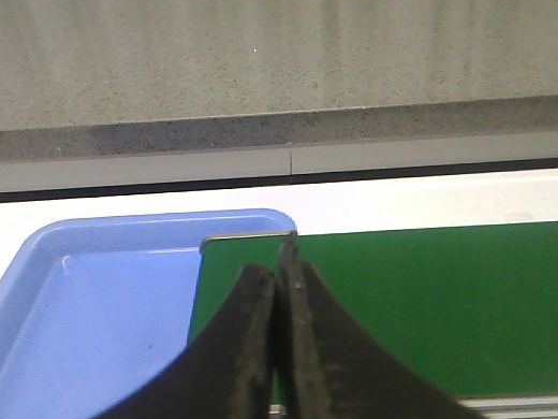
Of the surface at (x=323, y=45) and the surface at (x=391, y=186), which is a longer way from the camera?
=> surface at (x=323, y=45)
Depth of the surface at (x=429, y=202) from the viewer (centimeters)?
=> 57.1
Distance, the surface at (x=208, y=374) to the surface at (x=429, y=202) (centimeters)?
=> 52.7
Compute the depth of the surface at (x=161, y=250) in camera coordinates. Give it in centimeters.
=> 52.9
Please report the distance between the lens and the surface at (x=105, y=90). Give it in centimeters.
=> 62.8
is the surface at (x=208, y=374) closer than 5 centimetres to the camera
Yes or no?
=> No.
